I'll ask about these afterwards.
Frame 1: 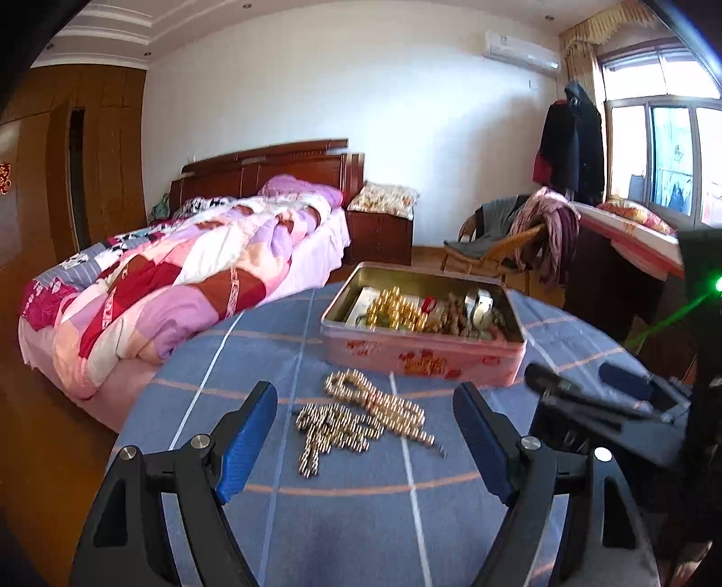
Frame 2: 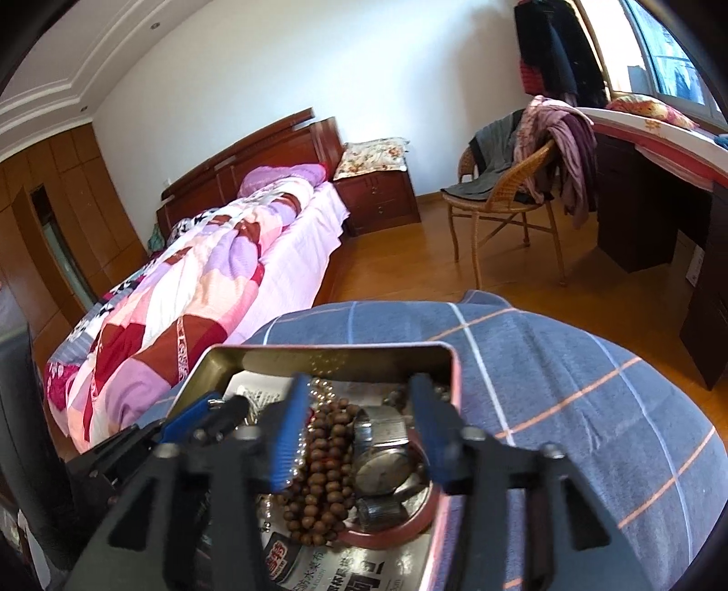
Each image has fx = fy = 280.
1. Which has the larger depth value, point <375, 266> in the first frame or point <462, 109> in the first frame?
point <462, 109> in the first frame
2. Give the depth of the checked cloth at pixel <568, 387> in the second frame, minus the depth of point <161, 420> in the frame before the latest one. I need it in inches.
-2.0 inches
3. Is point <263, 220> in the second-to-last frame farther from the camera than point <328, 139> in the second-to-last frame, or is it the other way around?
point <328, 139> in the second-to-last frame
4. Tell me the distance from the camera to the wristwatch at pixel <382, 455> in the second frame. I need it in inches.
4.5 inches
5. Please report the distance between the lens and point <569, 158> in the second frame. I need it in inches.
21.9 inches
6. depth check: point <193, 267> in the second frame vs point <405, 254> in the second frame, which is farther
point <405, 254> in the second frame
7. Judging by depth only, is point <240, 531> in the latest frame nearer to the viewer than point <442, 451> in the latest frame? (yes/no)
yes
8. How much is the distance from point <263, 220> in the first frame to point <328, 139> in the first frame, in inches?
63.5 inches
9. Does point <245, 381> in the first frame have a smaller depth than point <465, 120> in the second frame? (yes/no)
yes
